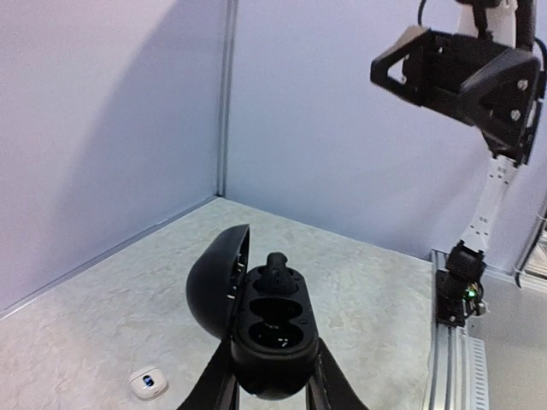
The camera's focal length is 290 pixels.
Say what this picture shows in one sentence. A black object with a rounded side and round openings is at the tips of dark gripper fingers above a pale tabletop, with robotic equipment off to the right.
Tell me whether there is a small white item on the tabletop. Yes, there is a small white item on the tabletop.
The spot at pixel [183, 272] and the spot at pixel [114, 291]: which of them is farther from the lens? spot at pixel [183, 272]
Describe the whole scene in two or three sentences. A pale, mottled tabletop stands against plain light-coloured walls or panels that meet in a corner. Dark gripper fingers reach in from the bottom toward a black object with round openings, and a small white item with a dark blue spot lies on the table at the lower left. On the right there is black and white mechanical equipment with cables and a small green light, next to a metal rail.
